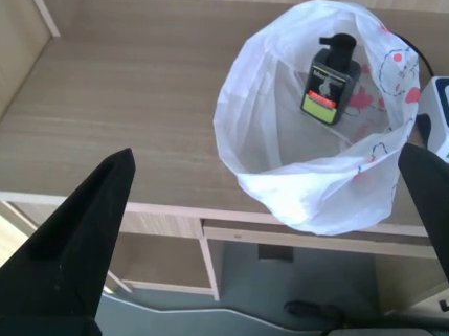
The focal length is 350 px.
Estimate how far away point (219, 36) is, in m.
0.626
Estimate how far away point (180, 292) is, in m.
1.042
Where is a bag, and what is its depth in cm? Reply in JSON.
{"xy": [318, 177], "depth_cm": 37.1}
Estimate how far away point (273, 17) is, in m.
0.652
